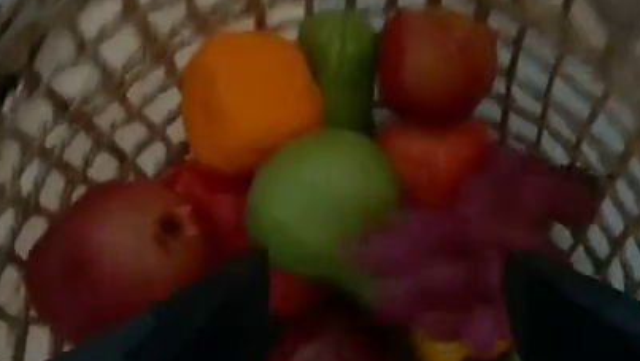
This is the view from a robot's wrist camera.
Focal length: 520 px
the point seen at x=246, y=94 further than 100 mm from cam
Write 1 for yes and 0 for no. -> 1
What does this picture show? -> A dim, blurry view looks down into a woven basket of colorful fruit or vegetables, including orange, green, red and purple ones, with dark gripper fingers at the bottom edge.
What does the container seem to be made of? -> Woven wicker or a similar material
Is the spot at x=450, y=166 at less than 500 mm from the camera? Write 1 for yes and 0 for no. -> 1
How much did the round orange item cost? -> I can't tell its price from the photo.
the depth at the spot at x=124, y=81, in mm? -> The spot at x=124, y=81 sits about 251 mm away.
